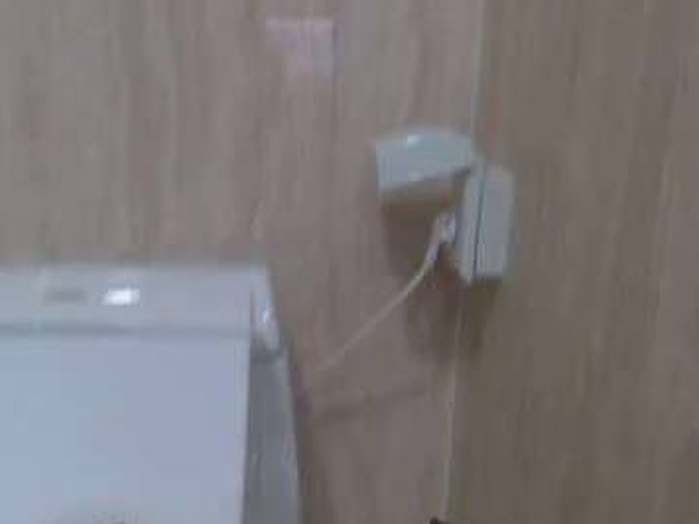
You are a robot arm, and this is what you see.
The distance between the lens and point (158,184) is 0.823 metres.
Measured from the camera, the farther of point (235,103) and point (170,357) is point (235,103).
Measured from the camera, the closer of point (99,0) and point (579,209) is point (579,209).
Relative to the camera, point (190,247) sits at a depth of 0.833 metres.
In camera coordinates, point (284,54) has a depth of 0.828 metres.
